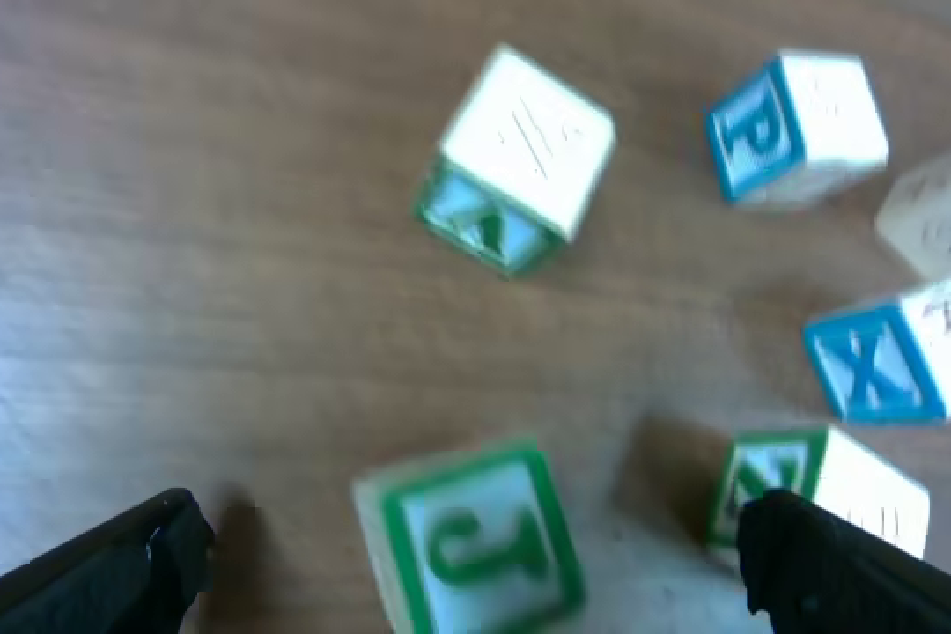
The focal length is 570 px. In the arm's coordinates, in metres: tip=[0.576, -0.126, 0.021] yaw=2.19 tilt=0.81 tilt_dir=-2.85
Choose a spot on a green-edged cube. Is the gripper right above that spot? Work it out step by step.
Green-edged cube: pixel (525, 147)
Going straight down, the gripper lands at: (476, 520)
Gap right in the image ≈ 0.009 m
Gap up in the image ≈ 0.073 m
Image right, in the arm's axes = (cos(yaw), sin(yaw)) = (cos(2.19), sin(2.19)) = (-0.580, 0.814)
Image up, in the arm's axes = (-sin(yaw), cos(yaw)) = (-0.814, -0.580)
Move = gap right × image right + gap up × image up = 0.009 × (-0.580, 0.814) + 0.073 × (-0.814, -0.580) = (-0.065, -0.035) m
Goal = tip + move = (0.576, -0.126) + (-0.065, -0.035) = (0.511, -0.161) m
Distance to move = √((-0.065)² + (-0.035)²) = 0.074 m
Lined up (within 0.02 m)? 0.074 ≥ 0.02, so no
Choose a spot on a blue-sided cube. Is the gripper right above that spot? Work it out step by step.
Blue-sided cube: pixel (795, 129)
Going straight down, the gripper lands at: (476, 520)
Gap right in the image ≈ 0.085 m
Gap up in the image ≈ 0.095 m
Image right, in the arm's axes = (cos(yaw), sin(yaw)) = (cos(2.19), sin(2.19)) = (-0.580, 0.814)
Image up, in the arm's axes = (-sin(yaw), cos(yaw)) = (-0.814, -0.580)
Move = gap right × image right + gap up × image up = 0.085 × (-0.580, 0.814) + 0.095 × (-0.814, -0.580) = (-0.127, 0.014) m
Goal = tip + move = (0.576, -0.126) + (-0.127, 0.014) = (0.449, -0.112) m
Distance to move = √((-0.127)² + 0.014²) = 0.128 m
Lined up (within 0.02 m)? 0.128 ≥ 0.02, so no
